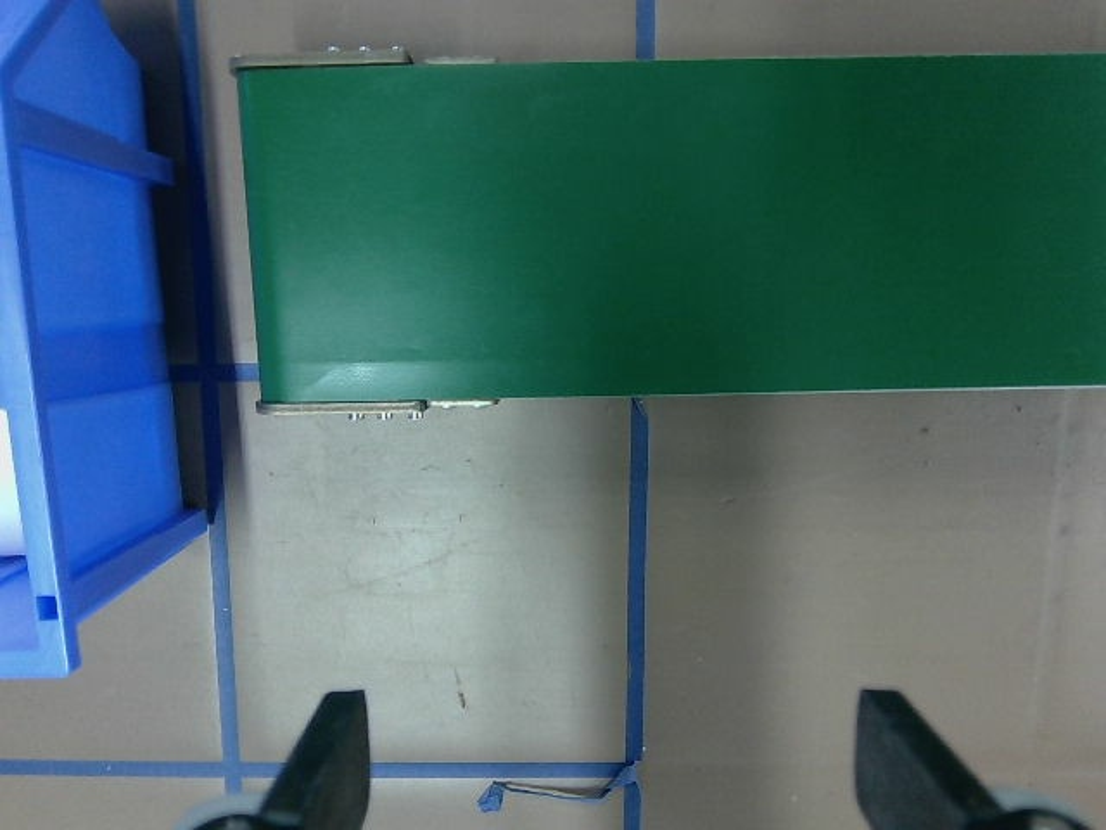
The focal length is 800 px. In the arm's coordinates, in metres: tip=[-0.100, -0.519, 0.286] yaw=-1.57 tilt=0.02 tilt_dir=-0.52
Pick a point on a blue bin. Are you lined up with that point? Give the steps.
Blue bin: at (94, 514)
Going straight down, the gripper lands at: (579, 469)
Offset right in the picture ≈ -0.221 m
Offset up in the picture ≈ -0.001 m
Picture right, in the arm's axes = (cos(yaw), sin(yaw)) = (cos(-1.57), sin(-1.57)) = (0.001, -1.000)
Picture up, in the arm's axes = (-sin(yaw), cos(yaw)) = (1.000, 0.001)
Move = offset right × picture right + offset up × picture up = -0.221 × (0.001, -1.000) + (-0.001) × (1.000, 0.001) = (-0.001, 0.221) m
Target = tip + move = (-0.100, -0.519) + (-0.001, 0.221) = (-0.101, -0.298) m
Length of the move = √((-0.001)² + 0.221²) = 0.221 m
Lined up (within 0.02 m)? 0.221 ≥ 0.02, so no
